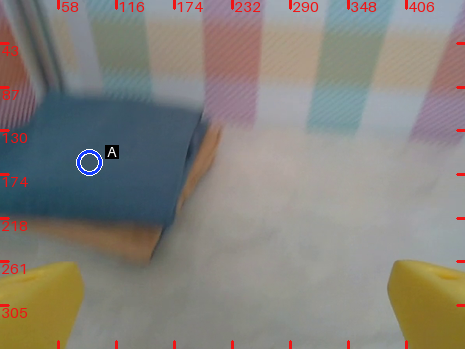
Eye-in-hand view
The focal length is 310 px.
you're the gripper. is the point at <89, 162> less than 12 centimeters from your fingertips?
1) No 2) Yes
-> 1)
